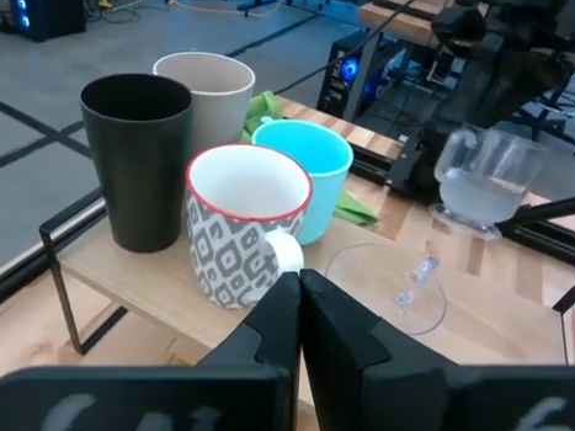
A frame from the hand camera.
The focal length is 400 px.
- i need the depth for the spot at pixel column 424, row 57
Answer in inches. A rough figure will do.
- 114 in.
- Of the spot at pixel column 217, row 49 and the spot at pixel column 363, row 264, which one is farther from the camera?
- The spot at pixel column 217, row 49.
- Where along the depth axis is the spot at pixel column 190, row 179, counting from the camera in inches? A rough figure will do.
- 10 in.
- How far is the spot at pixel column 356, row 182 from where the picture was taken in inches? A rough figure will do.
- 29 in.
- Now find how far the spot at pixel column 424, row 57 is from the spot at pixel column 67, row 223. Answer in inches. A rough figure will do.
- 119 in.
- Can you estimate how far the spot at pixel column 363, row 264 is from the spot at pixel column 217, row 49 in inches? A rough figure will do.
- 137 in.
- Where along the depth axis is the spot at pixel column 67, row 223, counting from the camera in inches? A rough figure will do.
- 13 in.
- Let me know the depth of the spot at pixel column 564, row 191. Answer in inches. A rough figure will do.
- 101 in.
